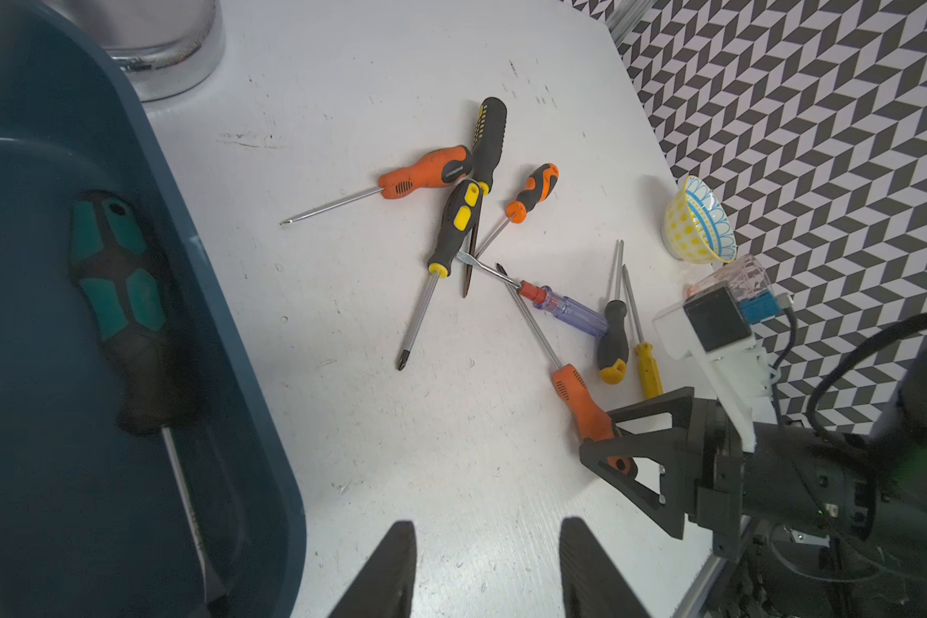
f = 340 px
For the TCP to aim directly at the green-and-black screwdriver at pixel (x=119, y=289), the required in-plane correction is 5.5 inches left and 1.5 inches up.
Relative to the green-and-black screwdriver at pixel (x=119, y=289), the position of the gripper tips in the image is lower.
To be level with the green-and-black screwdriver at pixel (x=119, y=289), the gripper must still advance 2.7 inches.
